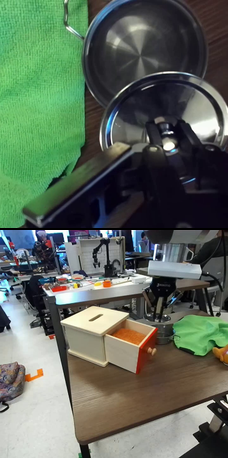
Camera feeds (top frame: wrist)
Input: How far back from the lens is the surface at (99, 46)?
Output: Maybe 19.3 cm.
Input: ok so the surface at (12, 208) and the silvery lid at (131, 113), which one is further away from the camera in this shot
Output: The surface at (12, 208) is deeper.
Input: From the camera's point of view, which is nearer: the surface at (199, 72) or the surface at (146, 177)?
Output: the surface at (146, 177)
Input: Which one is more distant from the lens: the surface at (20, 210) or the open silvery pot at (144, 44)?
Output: The surface at (20, 210) is further.
